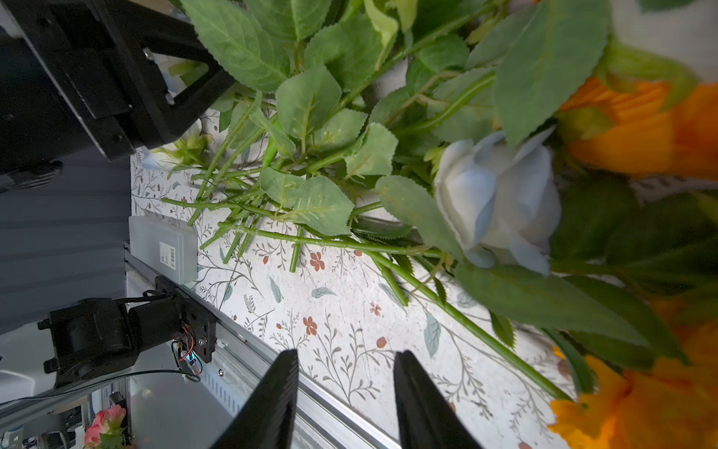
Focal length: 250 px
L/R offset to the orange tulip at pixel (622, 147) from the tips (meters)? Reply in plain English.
With respect to the gripper tips, the lateral displacement of the orange tulip at pixel (622, 147) is 0.101 meters right.
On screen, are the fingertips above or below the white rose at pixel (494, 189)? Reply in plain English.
In the camera image, the fingertips are below the white rose at pixel (494, 189).
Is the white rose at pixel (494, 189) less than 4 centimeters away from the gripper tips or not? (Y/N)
N
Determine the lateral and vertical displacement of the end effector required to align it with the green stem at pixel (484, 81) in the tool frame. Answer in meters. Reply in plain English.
The sideways and vertical offset from the gripper's axis to the green stem at pixel (484, 81) is 0.059 meters right and 0.089 meters up.
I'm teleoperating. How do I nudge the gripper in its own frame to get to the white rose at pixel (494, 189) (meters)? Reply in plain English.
The fingertips will meet the white rose at pixel (494, 189) after a gripper-frame move of 0.056 meters right, 0.054 meters up and 0.030 meters forward.
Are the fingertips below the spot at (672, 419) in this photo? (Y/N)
N.
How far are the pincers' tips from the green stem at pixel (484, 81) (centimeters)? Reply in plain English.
Right now, the green stem at pixel (484, 81) is 12.4 centimeters from the gripper tips.
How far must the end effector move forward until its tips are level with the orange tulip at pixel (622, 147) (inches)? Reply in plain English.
For the fingertips to be even with the orange tulip at pixel (622, 147), the arm must advance 1.3 inches.
